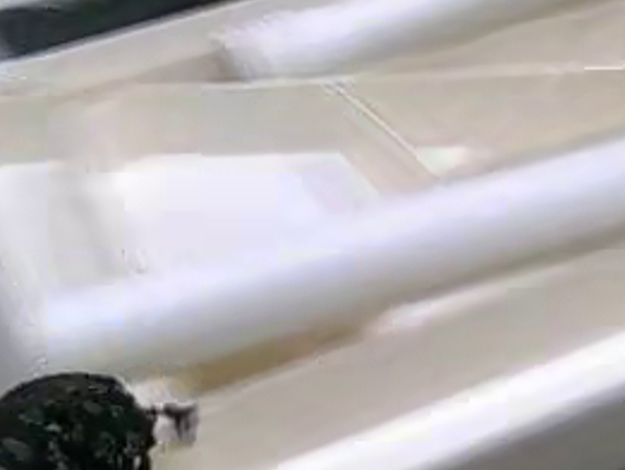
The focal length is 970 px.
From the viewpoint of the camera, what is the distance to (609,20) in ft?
1.519

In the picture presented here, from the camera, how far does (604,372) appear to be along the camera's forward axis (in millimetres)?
243

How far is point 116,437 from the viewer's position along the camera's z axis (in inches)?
3.58

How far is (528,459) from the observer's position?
23.6cm

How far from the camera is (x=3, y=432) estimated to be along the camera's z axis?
0.079 meters

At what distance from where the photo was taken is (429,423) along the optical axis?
0.776 feet
